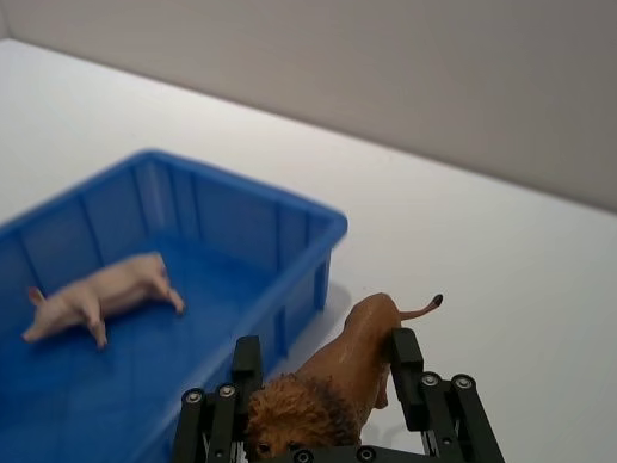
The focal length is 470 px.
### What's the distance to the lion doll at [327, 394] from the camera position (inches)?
5.7 in

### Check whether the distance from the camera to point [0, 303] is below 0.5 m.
yes

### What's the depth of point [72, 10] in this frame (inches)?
27.5 in

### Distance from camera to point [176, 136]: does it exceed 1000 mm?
no

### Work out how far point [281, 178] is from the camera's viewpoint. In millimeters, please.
478 mm

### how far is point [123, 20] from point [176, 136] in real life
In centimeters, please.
24.1 cm

